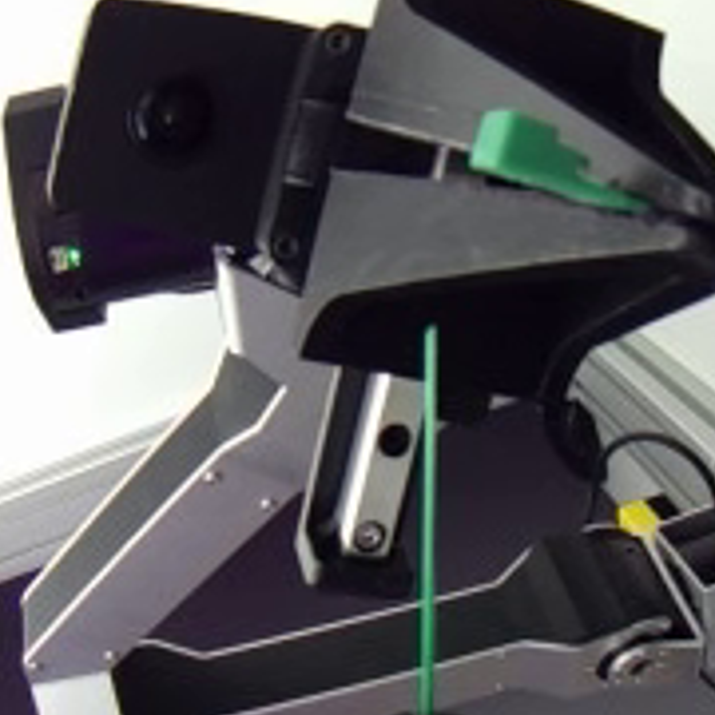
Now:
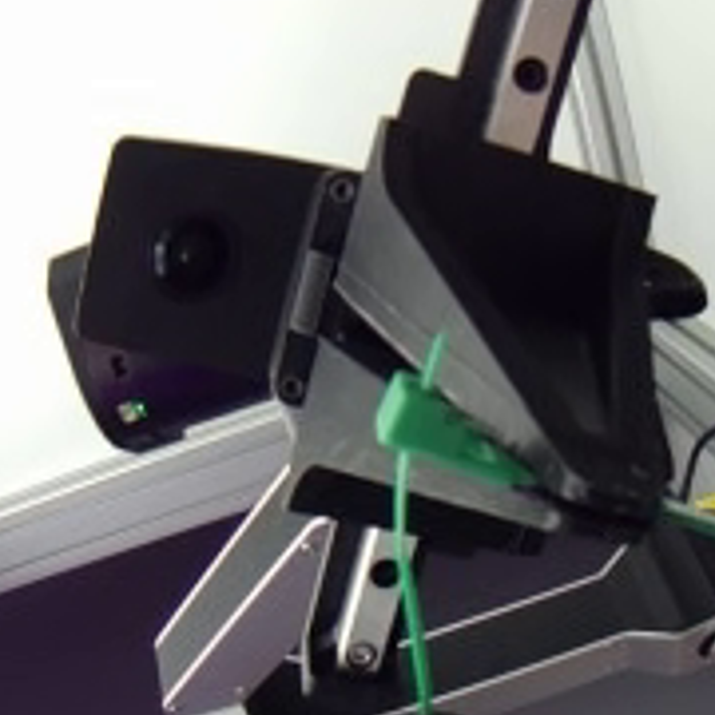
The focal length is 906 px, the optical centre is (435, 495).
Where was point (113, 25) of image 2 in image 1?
[18, 34]
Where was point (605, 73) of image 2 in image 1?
hidden
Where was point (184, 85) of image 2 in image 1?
hidden
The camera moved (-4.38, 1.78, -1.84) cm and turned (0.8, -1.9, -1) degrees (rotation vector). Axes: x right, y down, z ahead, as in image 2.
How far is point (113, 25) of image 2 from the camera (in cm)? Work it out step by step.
Same point in image 1: (18, 34)
Lens distortion: too large to triangulate
Depth by eye ≈ 63.6 cm
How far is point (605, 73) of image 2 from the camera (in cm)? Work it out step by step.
Same point in image 1: hidden, so can't triangulate
Depth by eye ≈ 69.2 cm
